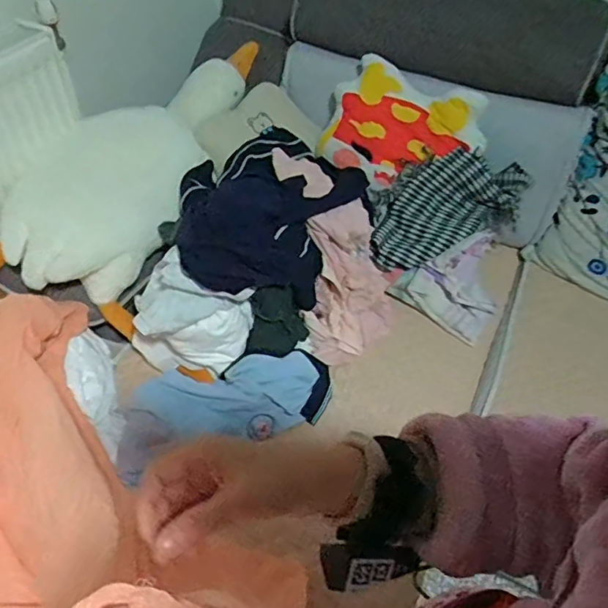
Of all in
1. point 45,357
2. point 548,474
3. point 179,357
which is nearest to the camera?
point 548,474

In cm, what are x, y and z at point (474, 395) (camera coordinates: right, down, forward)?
(38.4, 20.6, 123.6)

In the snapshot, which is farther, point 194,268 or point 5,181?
point 5,181

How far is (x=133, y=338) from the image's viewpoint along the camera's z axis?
1118 mm

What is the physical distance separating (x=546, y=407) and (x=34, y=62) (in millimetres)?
1366

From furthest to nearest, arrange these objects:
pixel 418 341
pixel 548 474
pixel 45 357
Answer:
pixel 418 341
pixel 45 357
pixel 548 474

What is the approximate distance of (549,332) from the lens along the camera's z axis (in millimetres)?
1295

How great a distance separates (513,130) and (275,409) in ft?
2.767

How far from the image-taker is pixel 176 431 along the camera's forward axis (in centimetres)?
96.7

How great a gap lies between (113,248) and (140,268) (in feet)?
0.213

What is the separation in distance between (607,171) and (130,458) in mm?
1198

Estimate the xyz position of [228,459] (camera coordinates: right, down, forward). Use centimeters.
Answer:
(-4.9, 10.2, 36.0)

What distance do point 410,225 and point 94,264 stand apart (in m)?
0.707

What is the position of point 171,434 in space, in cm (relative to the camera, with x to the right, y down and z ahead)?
(-23.4, 23.0, 96.8)

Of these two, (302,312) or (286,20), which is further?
(286,20)

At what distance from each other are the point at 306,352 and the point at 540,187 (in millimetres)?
721

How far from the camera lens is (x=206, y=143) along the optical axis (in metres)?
1.353

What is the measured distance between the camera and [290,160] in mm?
1263

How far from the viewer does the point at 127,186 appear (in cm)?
114.7

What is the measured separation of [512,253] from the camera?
4.630 feet

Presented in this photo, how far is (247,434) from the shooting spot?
3.336 ft

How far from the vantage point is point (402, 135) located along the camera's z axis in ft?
4.396

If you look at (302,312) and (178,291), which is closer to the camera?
(178,291)
